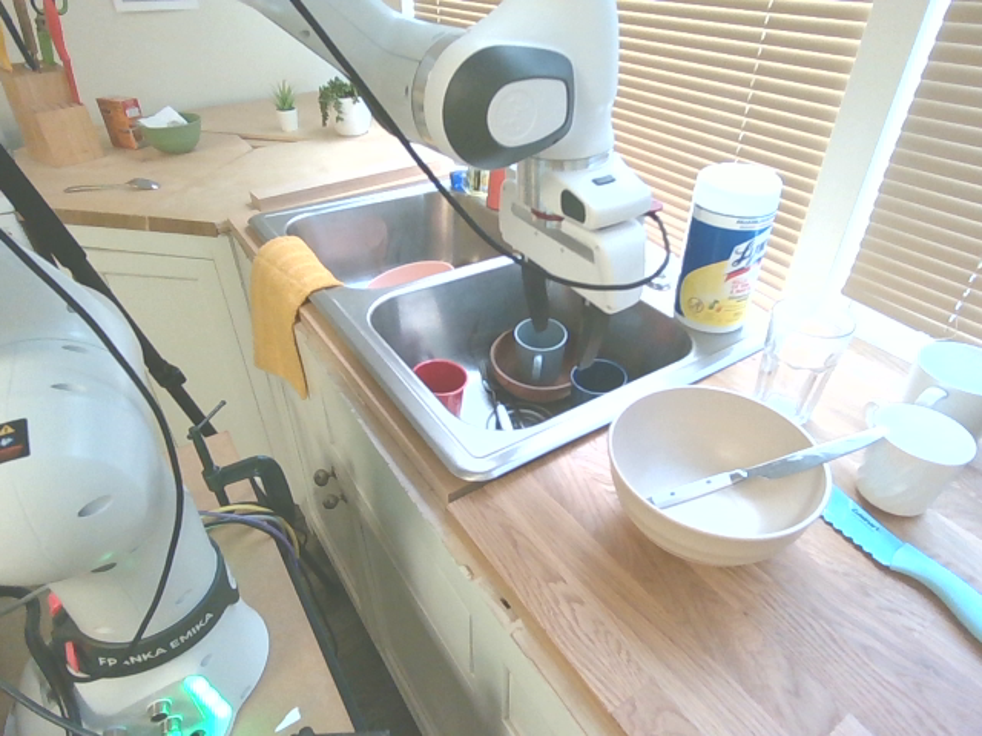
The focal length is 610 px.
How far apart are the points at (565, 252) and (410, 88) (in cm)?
20.0
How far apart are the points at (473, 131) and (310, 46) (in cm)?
14.6
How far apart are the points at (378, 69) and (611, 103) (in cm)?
19.2
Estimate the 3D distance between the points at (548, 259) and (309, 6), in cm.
29.5
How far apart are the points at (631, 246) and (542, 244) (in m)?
0.12
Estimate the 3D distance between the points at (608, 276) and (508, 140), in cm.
14.6
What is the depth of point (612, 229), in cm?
50.9
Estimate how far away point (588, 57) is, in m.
0.46
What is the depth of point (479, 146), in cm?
44.0
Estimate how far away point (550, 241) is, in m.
0.59
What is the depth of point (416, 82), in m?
0.46
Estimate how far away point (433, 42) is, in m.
0.46
